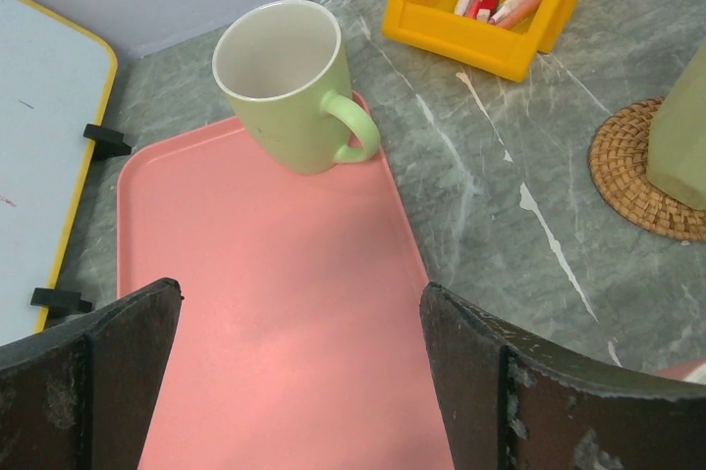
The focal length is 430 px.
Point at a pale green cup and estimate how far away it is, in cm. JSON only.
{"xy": [280, 62], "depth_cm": 29.7}
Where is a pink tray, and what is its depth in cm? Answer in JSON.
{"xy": [297, 391], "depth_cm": 27.2}
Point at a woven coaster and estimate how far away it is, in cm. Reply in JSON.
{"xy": [653, 210], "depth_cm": 26.2}
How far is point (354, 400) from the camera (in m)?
0.262
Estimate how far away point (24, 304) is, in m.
0.306
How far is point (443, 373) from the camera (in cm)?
12.2
